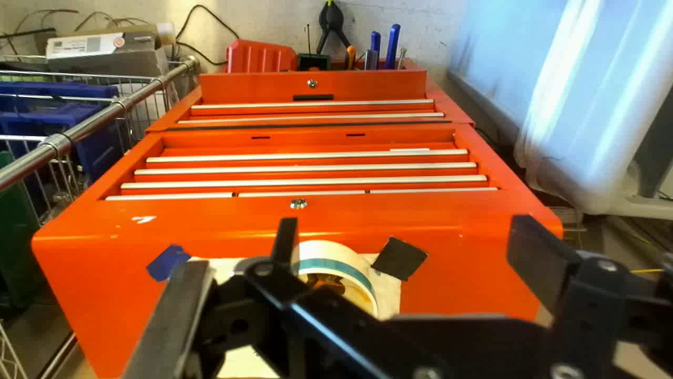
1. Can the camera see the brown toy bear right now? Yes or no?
No
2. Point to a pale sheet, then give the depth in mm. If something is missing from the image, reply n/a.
(389, 300), 469 mm
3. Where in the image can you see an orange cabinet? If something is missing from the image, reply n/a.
(473, 279)
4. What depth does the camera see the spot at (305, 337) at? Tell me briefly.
That's 92 mm.
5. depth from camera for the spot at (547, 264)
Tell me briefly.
Roughly 135 mm from the viewpoint.
